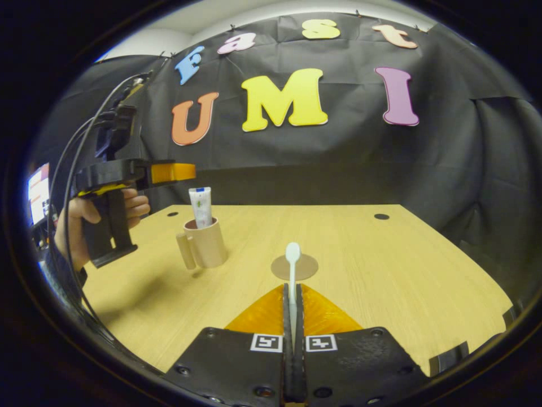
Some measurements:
Where along the depth axis is the spot at pixel (144,252), counting from the camera (cm)?
Answer: 42.0cm
What's the range from the camera to the spot at pixel (202,206) (cm)?
Answer: 35.5cm
Checking: how far is the spot at pixel (256,86) from my camera right now (cm)?
Answer: 63.3cm
Checking: how far is the spot at pixel (202,206) from the spot at pixel (144,252) (cm)?
Answer: 29.5cm
Please determine whether the spot at pixel (310,217) is closer to the camera than the spot at pixel (174,306). Reply YES or NO.
Answer: NO
Give me the depth of the spot at pixel (283,288). I need it in cm.
Answer: 13.0cm
